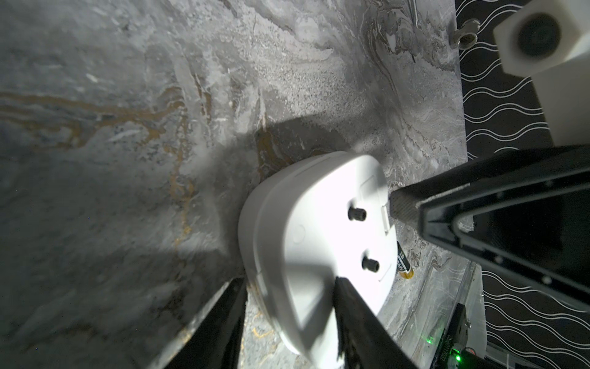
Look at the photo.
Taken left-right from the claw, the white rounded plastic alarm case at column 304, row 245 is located 0.2 inches right.
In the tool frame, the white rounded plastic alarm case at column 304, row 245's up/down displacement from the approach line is 1.1 inches up.
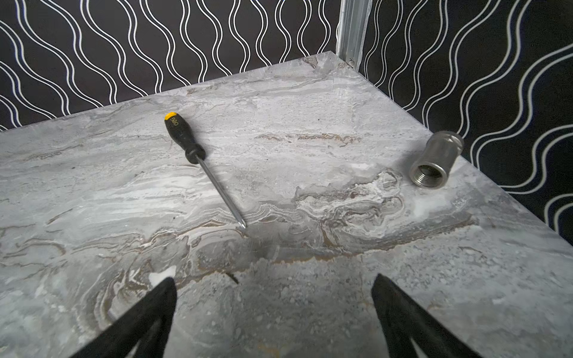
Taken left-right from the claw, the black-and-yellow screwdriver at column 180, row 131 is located 4.8 inches left.
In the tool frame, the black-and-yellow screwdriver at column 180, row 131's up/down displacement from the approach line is 0.9 inches up.
